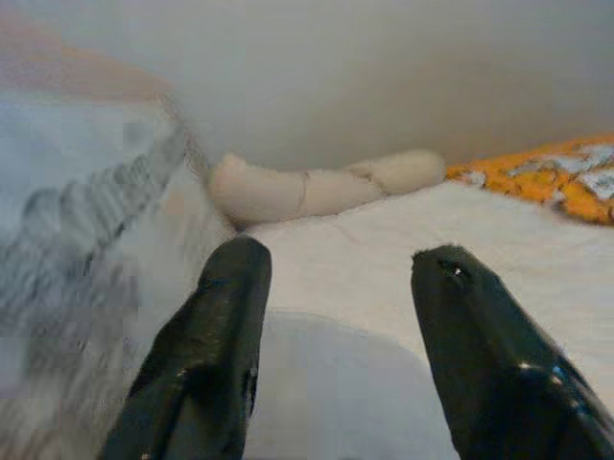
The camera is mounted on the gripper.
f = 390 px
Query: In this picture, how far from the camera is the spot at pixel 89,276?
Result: ~27.4 centimetres
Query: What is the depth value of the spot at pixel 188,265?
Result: ~52.3 centimetres
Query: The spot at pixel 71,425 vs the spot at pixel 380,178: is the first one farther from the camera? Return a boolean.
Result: false
